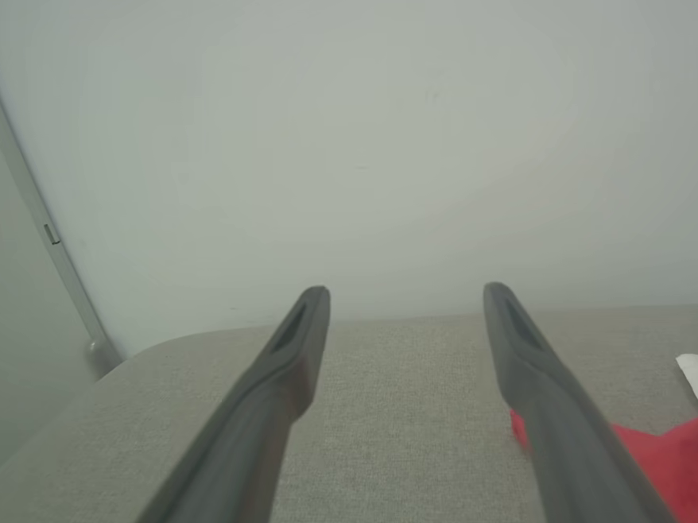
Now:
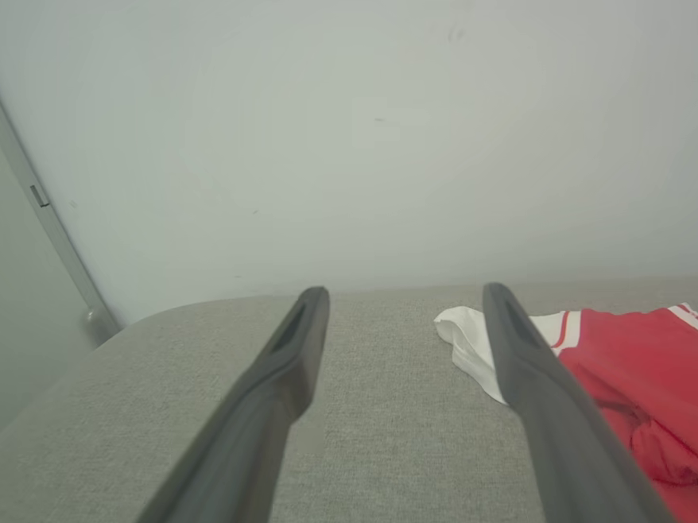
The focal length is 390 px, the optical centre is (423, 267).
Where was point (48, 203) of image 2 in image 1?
[59, 241]
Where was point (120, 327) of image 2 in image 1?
[122, 359]
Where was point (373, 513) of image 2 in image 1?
[348, 506]
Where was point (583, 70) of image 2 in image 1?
[542, 127]
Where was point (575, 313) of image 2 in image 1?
hidden
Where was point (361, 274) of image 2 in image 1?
[349, 306]
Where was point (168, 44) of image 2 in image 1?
[178, 103]
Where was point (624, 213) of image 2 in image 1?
[585, 249]
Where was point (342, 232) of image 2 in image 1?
[331, 267]
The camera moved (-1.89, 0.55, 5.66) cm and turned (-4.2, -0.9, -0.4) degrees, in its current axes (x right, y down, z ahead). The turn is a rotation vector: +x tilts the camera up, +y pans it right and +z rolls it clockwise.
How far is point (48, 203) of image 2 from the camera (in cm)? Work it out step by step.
Same point in image 1: (59, 241)
Lens distortion: too large to triangulate
Depth ~ 60.1 cm
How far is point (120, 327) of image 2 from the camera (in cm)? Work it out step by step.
Same point in image 1: (122, 359)
Lens distortion: too large to triangulate
Depth ~ 72.0 cm
